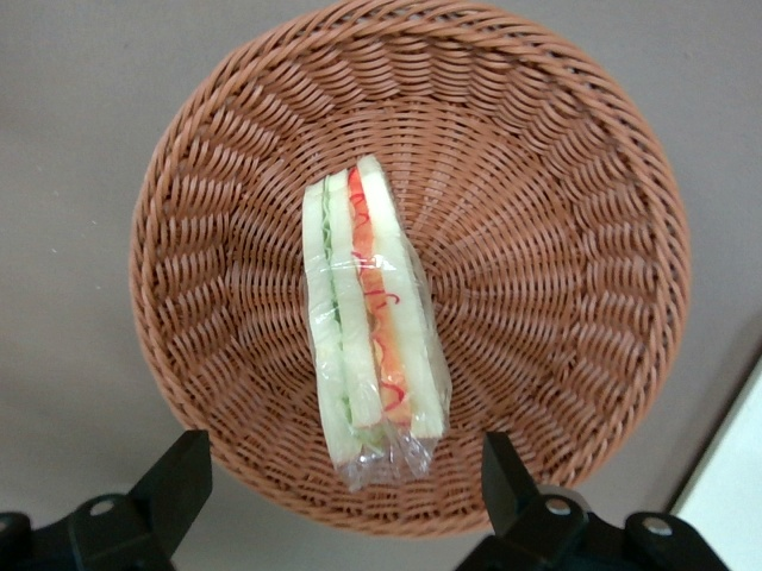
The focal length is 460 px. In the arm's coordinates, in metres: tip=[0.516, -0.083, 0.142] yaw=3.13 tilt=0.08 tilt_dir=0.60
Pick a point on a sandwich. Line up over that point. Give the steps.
Sandwich: at (372, 322)
Where the gripper would land: (356, 413)
Gap right in the image ≈ 0.005 m
Gap up in the image ≈ 0.029 m
Image right, in the arm's axes = (cos(yaw), sin(yaw)) = (cos(3.13), sin(3.13)) = (-1.000, 0.012)
Image up, in the arm's axes = (-sin(yaw), cos(yaw)) = (-0.012, -1.000)
Move = gap right × image right + gap up × image up = 0.005 × (-1.000, 0.012) + 0.029 × (-0.012, -1.000) = (-0.005, -0.029) m
New position = tip + move = (0.516, -0.083) + (-0.005, -0.029) = (0.511, -0.112) m
Length of the move = √((-0.005)² + (-0.029)²) = 0.029 m
Lined up to begin with (within 0.02 m)? 0.029 ≥ 0.02, so no
